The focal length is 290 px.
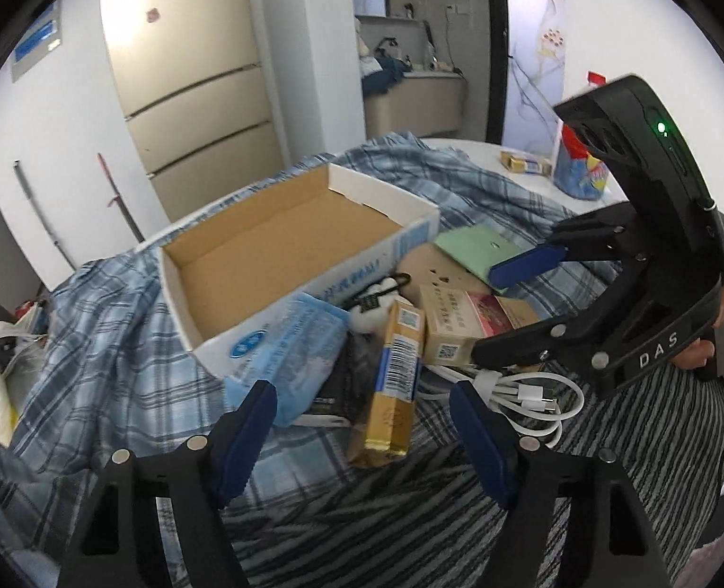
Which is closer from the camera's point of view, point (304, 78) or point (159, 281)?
point (159, 281)

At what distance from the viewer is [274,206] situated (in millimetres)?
337

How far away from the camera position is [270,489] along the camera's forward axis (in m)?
0.139

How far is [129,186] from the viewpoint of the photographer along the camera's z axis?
1039mm

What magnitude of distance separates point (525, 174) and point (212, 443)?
53.0 centimetres

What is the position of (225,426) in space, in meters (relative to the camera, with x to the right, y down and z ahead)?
(-0.042, 0.040, 0.075)

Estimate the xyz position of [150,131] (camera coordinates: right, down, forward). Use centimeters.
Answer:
(-71.5, -56.5, 67.6)

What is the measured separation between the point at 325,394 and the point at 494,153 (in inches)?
21.33

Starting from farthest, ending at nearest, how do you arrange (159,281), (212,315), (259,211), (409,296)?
(259,211)
(159,281)
(212,315)
(409,296)

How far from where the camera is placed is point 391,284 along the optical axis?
0.219 m

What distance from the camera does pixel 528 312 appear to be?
0.594 ft

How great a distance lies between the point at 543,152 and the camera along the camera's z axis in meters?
1.475

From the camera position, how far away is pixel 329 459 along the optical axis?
151mm

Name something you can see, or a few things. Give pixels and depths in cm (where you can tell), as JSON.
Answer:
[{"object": "blue tissue pack", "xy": [293, 352], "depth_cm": 15.2}, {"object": "blue plaid cloth", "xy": [103, 343]}, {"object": "green pouch", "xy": [482, 249], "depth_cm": 23.4}, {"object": "striped grey cloth", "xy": [387, 531], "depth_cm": 10.0}, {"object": "white cable", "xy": [528, 399]}, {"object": "red-and-gold carton", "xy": [458, 324], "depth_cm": 16.0}]

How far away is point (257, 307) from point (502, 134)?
209.8 cm

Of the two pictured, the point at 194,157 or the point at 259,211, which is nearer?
the point at 259,211

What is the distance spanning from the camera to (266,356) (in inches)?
5.76

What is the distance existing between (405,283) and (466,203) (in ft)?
0.611
